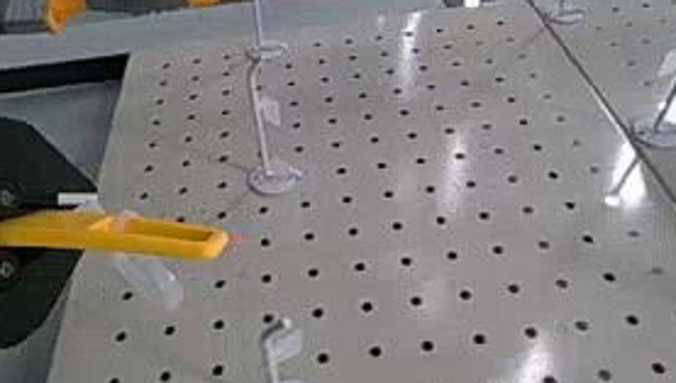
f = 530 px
camera range to the surface at <372, 6> ... 59 centimetres
true distance the surface at <423, 337> to the surface at <535, 376> ... 6 centimetres
measured depth of the surface at <535, 376> ... 27 centimetres
the surface at <323, 306> camera distance ... 31 centimetres
depth to the surface at <445, 198> ... 36 centimetres
